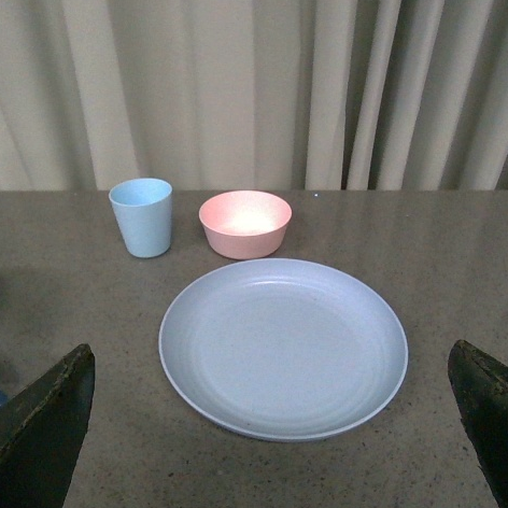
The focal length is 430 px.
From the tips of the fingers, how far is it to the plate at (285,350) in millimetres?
about 308 millimetres
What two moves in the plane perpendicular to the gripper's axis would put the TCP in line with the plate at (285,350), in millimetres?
right 38 millimetres, down 205 millimetres
